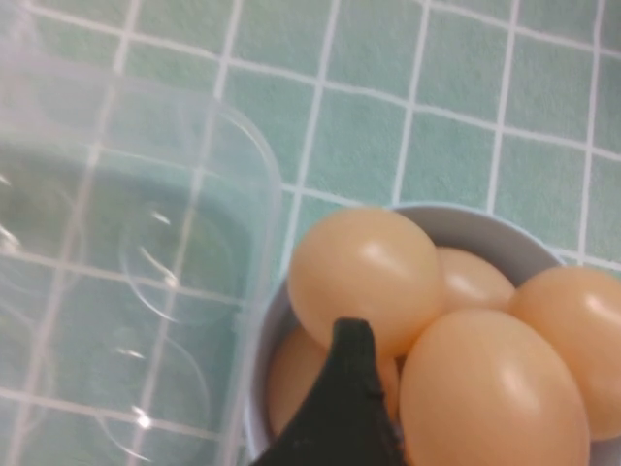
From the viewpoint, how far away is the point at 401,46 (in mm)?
253

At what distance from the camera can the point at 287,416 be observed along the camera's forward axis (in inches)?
7.19

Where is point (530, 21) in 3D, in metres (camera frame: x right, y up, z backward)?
(0.096, 0.096, -0.262)

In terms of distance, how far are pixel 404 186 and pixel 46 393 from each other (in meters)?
0.15

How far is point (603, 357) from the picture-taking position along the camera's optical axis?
151 millimetres

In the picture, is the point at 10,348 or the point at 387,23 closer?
the point at 10,348

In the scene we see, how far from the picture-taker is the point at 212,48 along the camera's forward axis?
244 millimetres

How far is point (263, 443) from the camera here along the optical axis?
0.579 feet

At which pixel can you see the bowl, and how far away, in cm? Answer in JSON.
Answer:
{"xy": [485, 228], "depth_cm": 19.6}

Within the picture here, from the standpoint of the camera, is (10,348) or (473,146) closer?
(10,348)

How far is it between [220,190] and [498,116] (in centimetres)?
12.0

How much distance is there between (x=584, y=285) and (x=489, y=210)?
0.08 m

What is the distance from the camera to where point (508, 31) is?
26.0 centimetres

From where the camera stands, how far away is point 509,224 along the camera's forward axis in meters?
0.19

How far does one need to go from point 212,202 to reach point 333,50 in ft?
0.27

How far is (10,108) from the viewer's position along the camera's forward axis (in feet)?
0.76

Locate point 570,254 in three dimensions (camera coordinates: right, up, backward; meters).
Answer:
(0.104, -0.007, -0.240)
